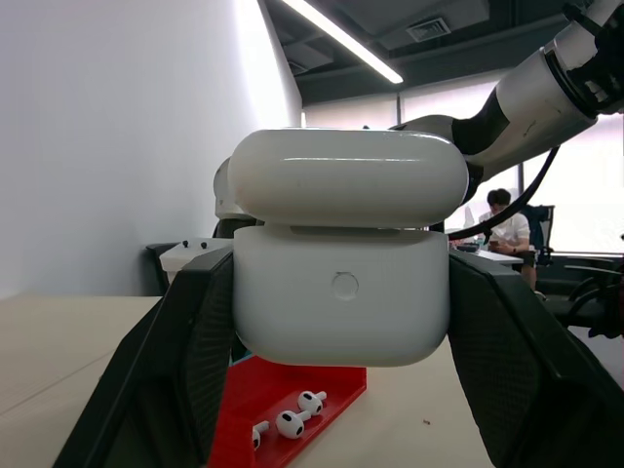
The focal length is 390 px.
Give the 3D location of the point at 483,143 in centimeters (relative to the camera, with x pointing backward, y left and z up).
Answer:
(-31.6, -14.2, 7.7)

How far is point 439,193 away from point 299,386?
28.7cm

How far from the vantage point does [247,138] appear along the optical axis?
8.3cm

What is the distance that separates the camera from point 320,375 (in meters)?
0.34

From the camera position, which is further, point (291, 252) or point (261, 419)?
point (261, 419)

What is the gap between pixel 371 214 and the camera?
79 millimetres

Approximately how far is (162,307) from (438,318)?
0.183 ft

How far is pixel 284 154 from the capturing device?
3.06 inches

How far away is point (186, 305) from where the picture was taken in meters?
0.07

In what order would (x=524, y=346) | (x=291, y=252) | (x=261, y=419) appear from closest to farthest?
(x=524, y=346) → (x=291, y=252) → (x=261, y=419)

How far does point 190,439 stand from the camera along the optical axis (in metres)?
0.07

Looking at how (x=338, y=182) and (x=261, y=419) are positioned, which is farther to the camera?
(x=261, y=419)

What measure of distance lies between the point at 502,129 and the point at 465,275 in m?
0.27

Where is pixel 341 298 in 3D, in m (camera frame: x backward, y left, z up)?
(-0.082, -0.006, -0.013)

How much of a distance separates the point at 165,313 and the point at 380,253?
0.148 feet

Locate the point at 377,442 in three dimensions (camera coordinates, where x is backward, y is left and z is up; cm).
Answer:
(-26.6, -4.6, -14.4)

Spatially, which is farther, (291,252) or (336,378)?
(336,378)

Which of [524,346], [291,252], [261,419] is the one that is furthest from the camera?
[261,419]

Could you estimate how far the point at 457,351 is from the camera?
8.6 cm

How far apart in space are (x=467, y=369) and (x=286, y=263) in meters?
0.04

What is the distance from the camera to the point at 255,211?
8.3cm

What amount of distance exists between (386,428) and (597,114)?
0.911 ft

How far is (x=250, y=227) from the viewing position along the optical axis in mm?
94
